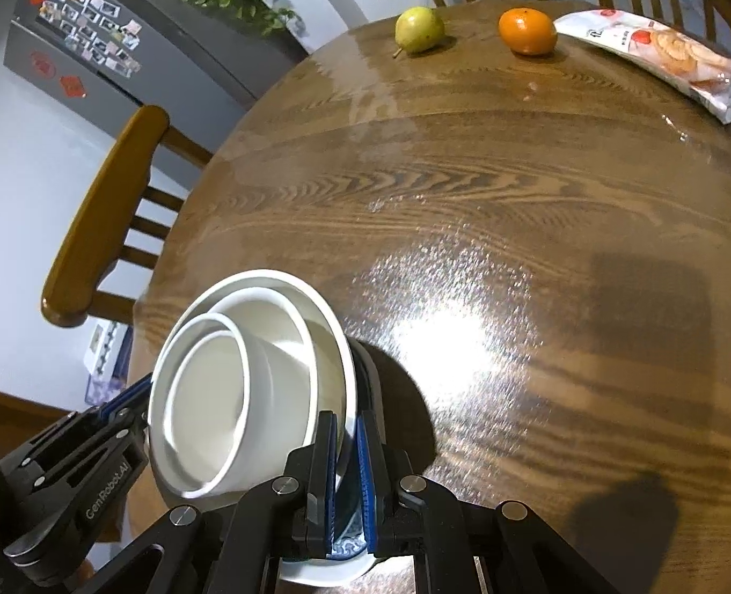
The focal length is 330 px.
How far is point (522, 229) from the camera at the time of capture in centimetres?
18.4

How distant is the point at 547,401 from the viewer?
0.141 meters

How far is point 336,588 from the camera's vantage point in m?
0.138

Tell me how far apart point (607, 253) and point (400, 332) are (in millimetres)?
136

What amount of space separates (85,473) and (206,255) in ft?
0.894

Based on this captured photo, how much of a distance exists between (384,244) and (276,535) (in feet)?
0.625

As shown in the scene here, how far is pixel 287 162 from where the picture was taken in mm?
324

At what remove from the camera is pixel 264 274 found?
16.4 centimetres

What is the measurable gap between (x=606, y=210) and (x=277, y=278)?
0.654 ft

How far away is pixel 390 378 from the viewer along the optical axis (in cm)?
18.3

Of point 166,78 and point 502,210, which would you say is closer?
point 502,210

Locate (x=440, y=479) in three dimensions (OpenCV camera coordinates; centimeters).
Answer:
(4.0, 9.2, 14.7)

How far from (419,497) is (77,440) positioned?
0.193 m

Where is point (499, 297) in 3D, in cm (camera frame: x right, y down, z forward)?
(7.5, -0.1, 17.4)

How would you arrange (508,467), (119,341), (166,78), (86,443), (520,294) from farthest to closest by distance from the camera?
(119,341) → (166,78) → (520,294) → (508,467) → (86,443)

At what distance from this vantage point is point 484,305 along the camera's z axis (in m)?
0.176

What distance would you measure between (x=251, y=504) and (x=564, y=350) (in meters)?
0.156

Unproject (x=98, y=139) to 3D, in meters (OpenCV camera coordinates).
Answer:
(-1.323, -0.870, 1.140)

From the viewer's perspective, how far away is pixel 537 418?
0.460 ft

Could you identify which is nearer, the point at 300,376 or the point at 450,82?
the point at 300,376

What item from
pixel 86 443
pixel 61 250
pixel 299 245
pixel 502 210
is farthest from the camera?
pixel 61 250

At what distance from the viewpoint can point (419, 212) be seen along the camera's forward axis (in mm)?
221

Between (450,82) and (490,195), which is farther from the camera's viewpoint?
(450,82)
